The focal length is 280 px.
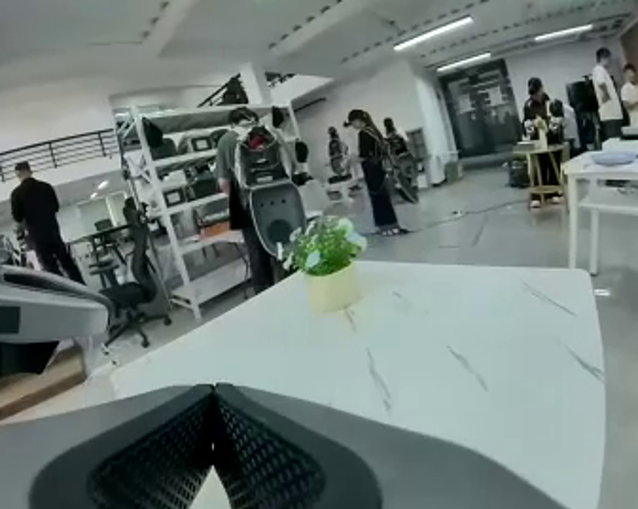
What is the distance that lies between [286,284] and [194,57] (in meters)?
3.400

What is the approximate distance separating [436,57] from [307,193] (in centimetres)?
500.1

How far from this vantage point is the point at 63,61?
1631mm

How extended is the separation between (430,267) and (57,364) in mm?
2562

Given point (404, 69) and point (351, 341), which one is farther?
point (404, 69)

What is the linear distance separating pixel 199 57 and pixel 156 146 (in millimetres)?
1701

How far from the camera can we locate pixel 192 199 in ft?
8.130

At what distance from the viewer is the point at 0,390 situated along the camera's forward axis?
3.774ft

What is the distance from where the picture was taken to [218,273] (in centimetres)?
290.1

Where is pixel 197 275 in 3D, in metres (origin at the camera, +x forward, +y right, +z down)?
(2.944, -1.317, 0.241)

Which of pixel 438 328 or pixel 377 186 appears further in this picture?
pixel 377 186

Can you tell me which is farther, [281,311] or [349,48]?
[349,48]

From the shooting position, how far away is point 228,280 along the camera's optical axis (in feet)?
8.870

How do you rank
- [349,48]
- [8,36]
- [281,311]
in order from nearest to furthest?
[281,311] → [8,36] → [349,48]

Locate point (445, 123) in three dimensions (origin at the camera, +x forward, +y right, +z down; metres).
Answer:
(6.125, 2.914, -2.775)

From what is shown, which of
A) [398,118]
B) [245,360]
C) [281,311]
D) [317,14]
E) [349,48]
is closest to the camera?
[245,360]

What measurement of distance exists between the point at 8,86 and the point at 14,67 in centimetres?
19.3

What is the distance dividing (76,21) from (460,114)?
271.74 inches

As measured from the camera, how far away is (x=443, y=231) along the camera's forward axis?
3.390 meters

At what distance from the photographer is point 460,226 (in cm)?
344.3

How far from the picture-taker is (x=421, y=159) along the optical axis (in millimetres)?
5935

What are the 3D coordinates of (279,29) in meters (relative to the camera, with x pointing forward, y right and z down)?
(3.166, -0.327, -2.947)

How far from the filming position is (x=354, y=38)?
414.8 centimetres
